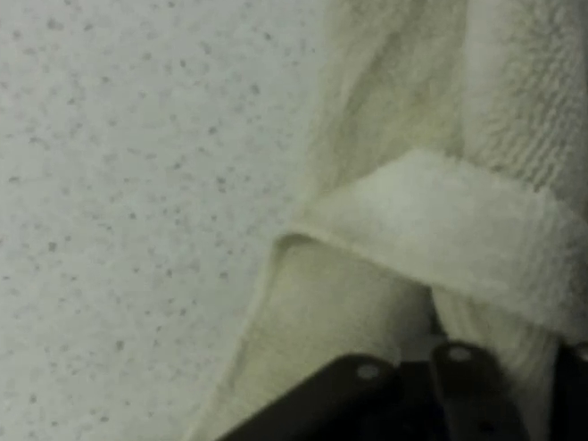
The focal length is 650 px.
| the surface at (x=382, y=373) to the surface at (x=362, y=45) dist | 3 in |
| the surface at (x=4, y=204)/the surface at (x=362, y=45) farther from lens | The surface at (x=4, y=204) |
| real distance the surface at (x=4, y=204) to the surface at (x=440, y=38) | 5 in |
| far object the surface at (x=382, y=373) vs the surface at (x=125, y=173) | The surface at (x=125, y=173) |
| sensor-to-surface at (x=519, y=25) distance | 5 in |
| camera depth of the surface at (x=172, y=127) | 7 in |
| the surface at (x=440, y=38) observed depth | 6 in |
